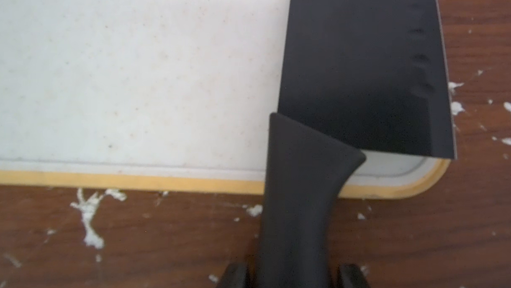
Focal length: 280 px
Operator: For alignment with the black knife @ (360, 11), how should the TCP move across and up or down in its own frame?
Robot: The in-plane displacement from the gripper axis to the black knife @ (360, 11) amounts to 35 mm to the right and 68 mm up.
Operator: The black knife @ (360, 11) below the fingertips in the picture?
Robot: No.
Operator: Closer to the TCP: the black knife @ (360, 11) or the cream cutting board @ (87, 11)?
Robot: Of the cream cutting board @ (87, 11) and the black knife @ (360, 11), the fingertips are closer to the black knife.
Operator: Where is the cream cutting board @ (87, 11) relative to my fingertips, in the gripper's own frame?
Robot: In gripper coordinates, the offset from the fingertips to the cream cutting board @ (87, 11) is 92 mm to the left, 67 mm up and 74 mm forward.
